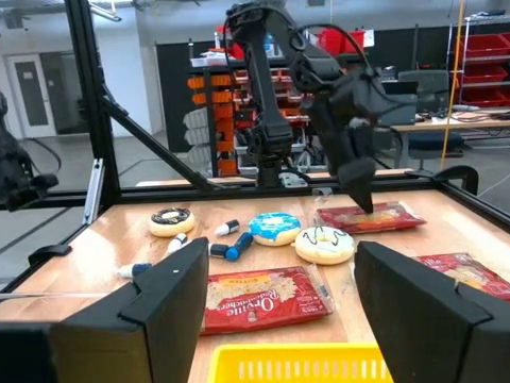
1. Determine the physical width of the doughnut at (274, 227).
77 mm
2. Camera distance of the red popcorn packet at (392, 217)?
591 mm
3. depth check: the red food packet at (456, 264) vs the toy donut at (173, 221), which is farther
the toy donut
